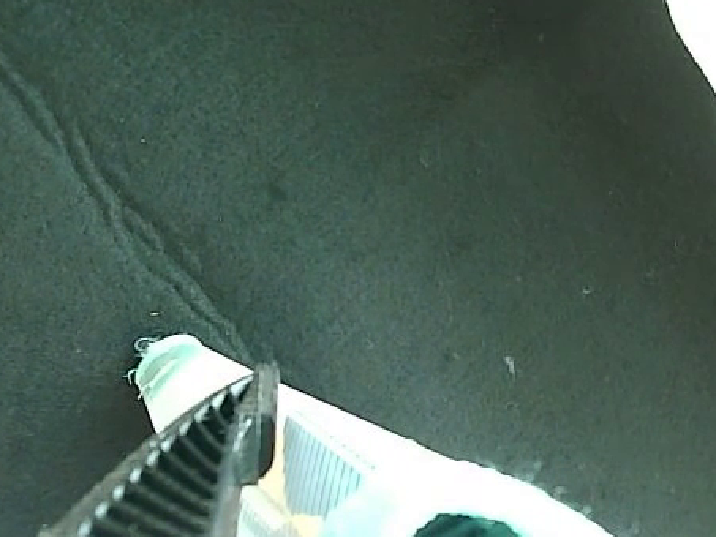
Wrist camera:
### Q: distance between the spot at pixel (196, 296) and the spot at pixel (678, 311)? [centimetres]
23.8 centimetres.

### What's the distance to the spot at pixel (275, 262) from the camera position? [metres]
0.320 metres.

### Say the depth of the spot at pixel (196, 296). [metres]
0.310 metres.

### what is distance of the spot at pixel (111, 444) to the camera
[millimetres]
293 millimetres.

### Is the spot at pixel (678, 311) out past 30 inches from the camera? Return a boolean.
False

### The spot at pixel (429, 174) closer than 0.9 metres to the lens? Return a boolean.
True

